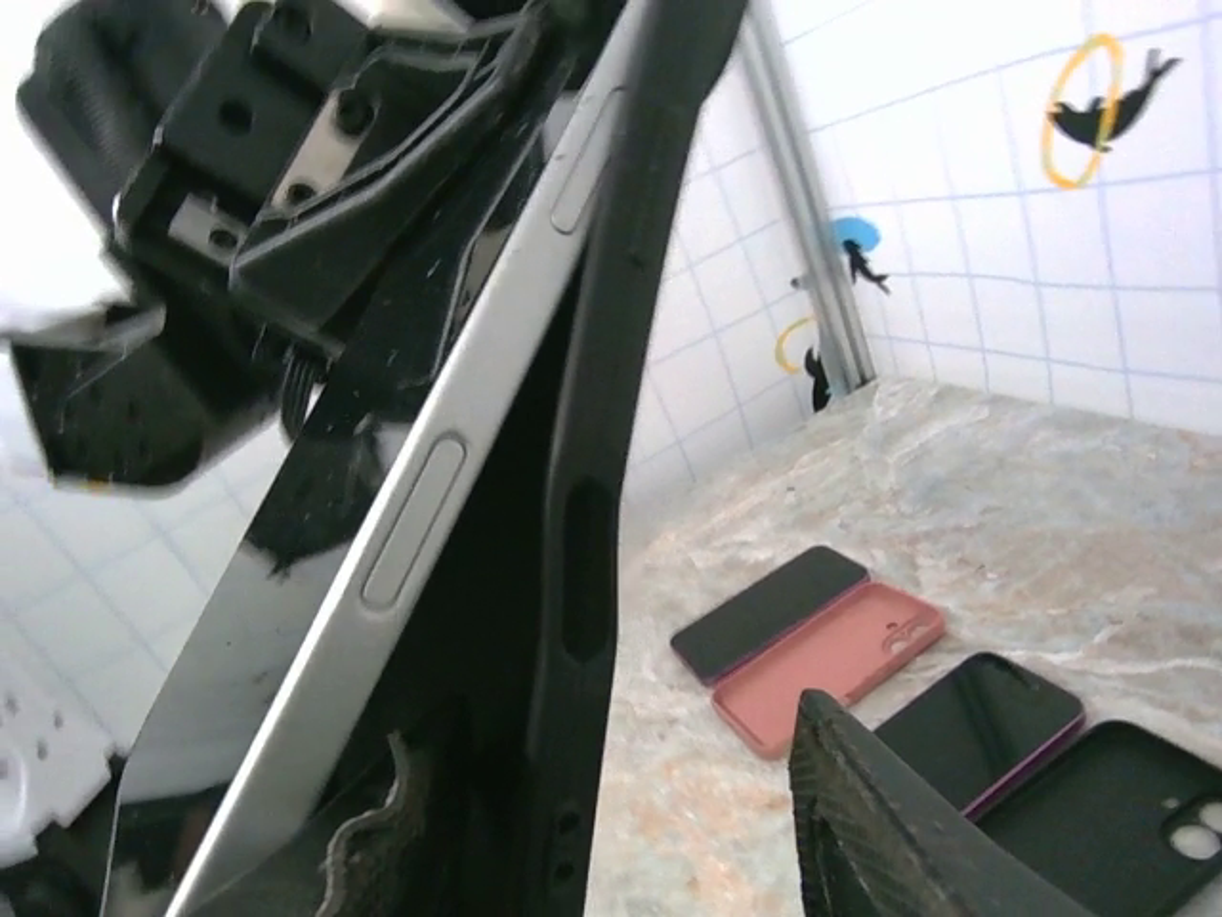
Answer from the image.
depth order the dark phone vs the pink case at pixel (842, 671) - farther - the dark phone
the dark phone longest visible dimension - 14.5 centimetres
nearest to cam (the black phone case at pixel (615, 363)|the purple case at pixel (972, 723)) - the black phone case
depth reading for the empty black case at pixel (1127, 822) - 32.5 centimetres
